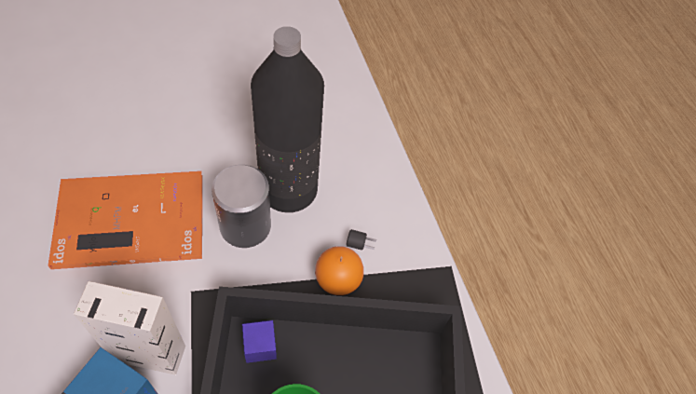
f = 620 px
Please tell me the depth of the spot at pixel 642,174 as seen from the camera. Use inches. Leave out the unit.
78

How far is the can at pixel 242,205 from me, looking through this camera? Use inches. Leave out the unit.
31

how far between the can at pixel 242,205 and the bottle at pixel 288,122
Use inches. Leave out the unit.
5

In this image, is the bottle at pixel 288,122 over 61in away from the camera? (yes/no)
no

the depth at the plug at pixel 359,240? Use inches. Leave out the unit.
34

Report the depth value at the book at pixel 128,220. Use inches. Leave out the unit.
34

